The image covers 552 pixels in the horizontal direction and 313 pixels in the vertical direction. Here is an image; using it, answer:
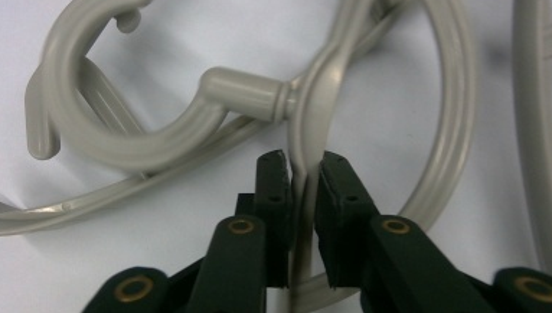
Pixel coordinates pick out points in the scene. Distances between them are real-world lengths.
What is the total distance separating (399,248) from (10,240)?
0.506 ft

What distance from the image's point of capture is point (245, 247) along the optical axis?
0.203 feet

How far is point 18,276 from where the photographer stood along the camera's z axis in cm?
12.9

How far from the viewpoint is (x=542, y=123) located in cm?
10.6

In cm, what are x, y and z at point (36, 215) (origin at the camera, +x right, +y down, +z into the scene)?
(-8.9, 2.2, 11.5)

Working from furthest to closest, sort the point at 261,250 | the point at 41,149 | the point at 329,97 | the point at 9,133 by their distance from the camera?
the point at 9,133 → the point at 41,149 → the point at 329,97 → the point at 261,250

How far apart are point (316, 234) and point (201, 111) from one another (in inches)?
2.08

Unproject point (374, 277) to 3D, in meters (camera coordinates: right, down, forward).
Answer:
(0.021, 0.026, 0.067)

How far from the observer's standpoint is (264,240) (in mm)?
65

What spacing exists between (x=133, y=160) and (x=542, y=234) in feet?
0.467

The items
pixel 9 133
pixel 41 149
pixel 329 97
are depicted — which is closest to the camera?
pixel 329 97

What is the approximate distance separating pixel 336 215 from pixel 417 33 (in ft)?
0.291

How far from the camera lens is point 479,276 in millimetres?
114

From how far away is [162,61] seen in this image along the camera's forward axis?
0.429 ft

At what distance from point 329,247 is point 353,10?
0.067 m

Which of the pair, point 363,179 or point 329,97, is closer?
point 329,97

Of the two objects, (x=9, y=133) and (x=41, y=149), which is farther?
(x=9, y=133)

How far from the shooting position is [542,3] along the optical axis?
0.362 ft

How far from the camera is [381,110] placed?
121mm

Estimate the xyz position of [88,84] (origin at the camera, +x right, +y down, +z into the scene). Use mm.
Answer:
(-69, -26, 114)

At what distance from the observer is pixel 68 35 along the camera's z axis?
0.111 meters

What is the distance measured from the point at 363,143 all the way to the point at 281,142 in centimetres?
3.2

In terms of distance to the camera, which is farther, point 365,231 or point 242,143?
point 242,143
